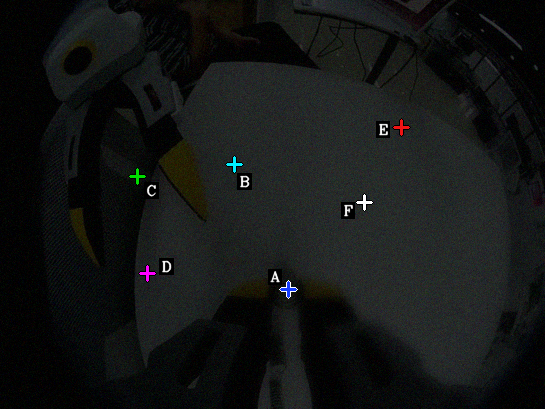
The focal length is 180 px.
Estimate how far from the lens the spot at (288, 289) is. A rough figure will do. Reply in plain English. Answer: The spot at (288, 289) sits about 4 inches away.
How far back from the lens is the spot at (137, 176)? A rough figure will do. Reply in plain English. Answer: Somewhere near 8 inches.
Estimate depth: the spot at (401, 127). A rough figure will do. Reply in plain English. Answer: The depth is 11 inches.
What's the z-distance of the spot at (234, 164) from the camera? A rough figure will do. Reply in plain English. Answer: Maybe 8 inches.
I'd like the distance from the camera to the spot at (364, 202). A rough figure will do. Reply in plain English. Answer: Close to 8 inches.
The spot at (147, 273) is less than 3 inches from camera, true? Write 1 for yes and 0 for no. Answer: 0
